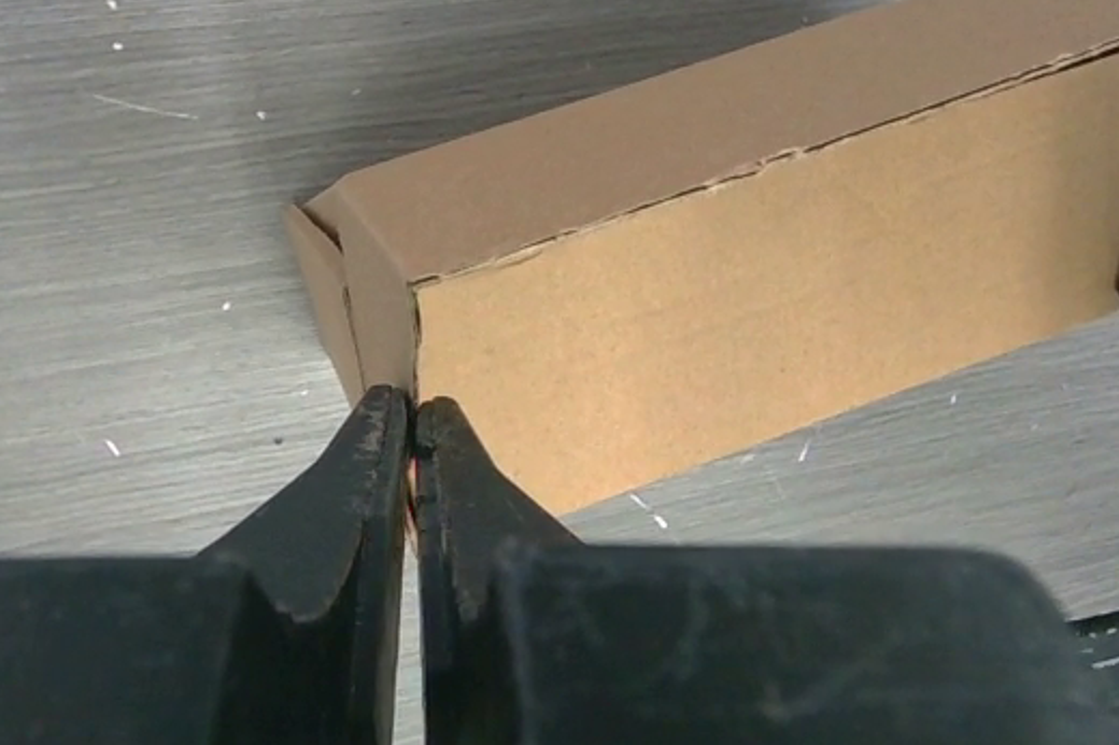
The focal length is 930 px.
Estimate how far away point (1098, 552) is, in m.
0.46
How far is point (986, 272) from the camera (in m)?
0.21
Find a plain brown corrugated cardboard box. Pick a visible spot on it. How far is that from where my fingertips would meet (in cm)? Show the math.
Where the fingertips would meet: pixel (406, 406), depth ≈ 14.9 cm
Plain brown corrugated cardboard box: pixel (721, 250), depth ≈ 19.3 cm
Ahead = object depth - fingertip depth = 19.3 - 14.9 = 4.4 cm
Right of the fingertips ≈ 6.5 cm
Down from the fingertips ≈ -2.7 cm
Distance = sqrt(ahead^2 + right^2 + down^2) = sqrt(4.4^2 + 6.5^2 + (-2.7)^2) = 8.3 cm
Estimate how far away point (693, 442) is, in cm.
20.4
